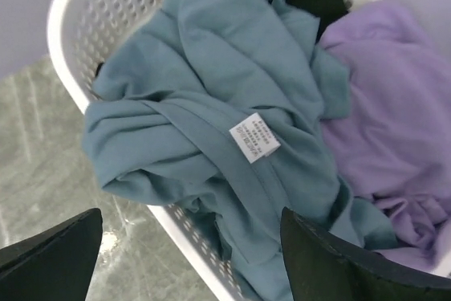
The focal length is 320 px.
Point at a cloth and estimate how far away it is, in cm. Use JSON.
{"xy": [221, 55], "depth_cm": 24.4}
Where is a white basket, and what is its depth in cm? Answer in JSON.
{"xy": [91, 19], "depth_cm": 26.2}
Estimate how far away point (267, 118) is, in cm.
19.4
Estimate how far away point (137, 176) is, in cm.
20.2
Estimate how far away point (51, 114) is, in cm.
31.8
